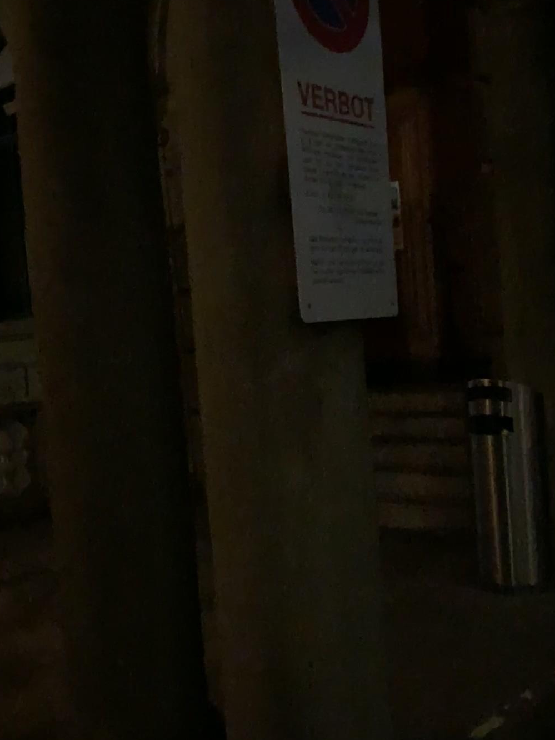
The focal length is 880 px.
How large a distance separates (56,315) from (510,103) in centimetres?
318

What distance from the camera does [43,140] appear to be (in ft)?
8.01

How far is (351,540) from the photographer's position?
81.2 inches

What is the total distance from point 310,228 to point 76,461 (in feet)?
3.28

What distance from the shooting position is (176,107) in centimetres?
207

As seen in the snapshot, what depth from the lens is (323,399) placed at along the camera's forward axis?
2028 millimetres

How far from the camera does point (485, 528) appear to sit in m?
4.39

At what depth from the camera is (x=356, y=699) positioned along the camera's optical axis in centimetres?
206

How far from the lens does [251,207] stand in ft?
6.56

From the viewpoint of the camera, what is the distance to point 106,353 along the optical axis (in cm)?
247

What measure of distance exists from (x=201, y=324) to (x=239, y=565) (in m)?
0.58

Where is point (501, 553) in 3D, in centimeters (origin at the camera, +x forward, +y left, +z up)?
(438, -110, -90)

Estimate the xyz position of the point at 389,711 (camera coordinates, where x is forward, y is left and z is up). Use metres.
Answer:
(2.20, -0.28, -0.85)

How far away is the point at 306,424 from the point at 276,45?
857 millimetres

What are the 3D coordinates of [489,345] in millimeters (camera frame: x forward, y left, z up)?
(4799, -1141, 135)

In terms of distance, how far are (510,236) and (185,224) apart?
3.05 metres

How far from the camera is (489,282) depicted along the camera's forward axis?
4.80 meters

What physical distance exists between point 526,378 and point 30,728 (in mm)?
3037
